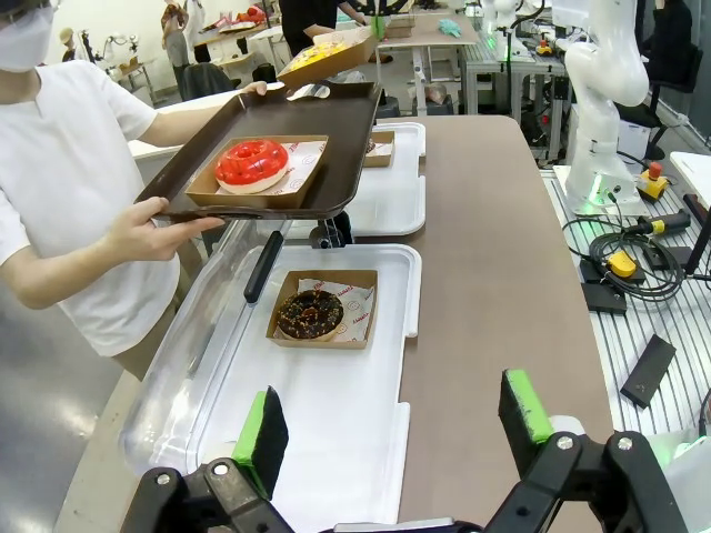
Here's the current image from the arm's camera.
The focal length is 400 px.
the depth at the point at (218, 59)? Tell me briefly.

Estimated at 3.60 meters.

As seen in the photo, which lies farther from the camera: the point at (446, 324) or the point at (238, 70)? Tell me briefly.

Looks like the point at (238, 70).

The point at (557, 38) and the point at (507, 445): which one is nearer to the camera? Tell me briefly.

The point at (507, 445) is closer to the camera.

